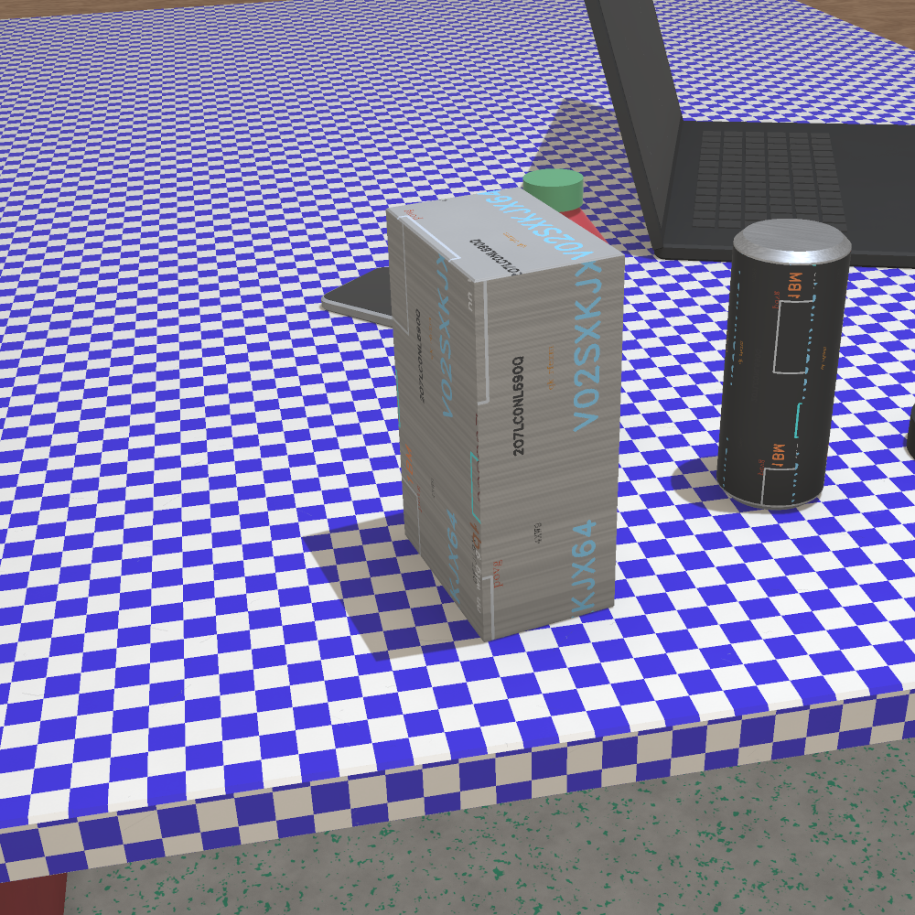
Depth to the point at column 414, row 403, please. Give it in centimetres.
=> 58.8 centimetres
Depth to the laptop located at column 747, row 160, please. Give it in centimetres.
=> 112.7 centimetres
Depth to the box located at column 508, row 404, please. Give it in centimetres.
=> 51.9 centimetres
